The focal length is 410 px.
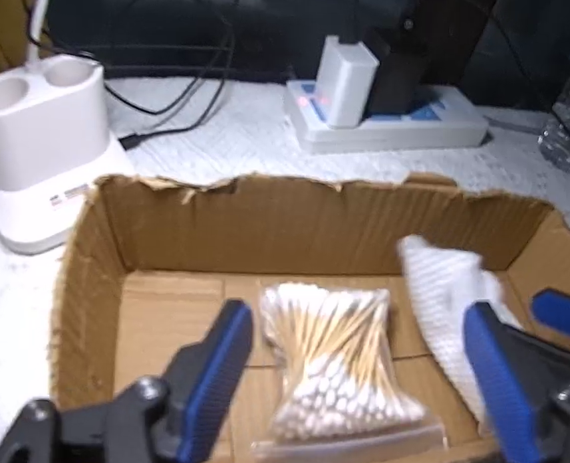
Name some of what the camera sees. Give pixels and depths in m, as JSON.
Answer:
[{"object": "box", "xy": [292, 216], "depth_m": 0.199}]

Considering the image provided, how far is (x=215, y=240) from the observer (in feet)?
0.668

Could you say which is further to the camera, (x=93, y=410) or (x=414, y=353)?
(x=414, y=353)

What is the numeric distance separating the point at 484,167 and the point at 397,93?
0.116m

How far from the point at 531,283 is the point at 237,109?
26.8 cm

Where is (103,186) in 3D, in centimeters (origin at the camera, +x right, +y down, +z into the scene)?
(-8.2, -1.9, 16.8)

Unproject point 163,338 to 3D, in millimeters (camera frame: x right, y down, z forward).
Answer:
(-62, 54, 194)

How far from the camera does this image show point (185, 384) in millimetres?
85

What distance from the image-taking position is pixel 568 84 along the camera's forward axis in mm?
329

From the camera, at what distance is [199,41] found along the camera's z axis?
0.413 meters

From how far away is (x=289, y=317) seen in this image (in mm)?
185

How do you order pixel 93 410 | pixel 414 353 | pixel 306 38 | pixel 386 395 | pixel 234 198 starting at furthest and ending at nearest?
1. pixel 306 38
2. pixel 414 353
3. pixel 234 198
4. pixel 386 395
5. pixel 93 410

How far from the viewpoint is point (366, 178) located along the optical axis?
307 millimetres

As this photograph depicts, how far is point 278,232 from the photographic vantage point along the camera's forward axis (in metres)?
0.205

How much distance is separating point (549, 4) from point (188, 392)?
0.639 m

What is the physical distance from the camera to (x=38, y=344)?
0.590ft

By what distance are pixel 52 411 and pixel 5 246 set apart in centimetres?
18.4
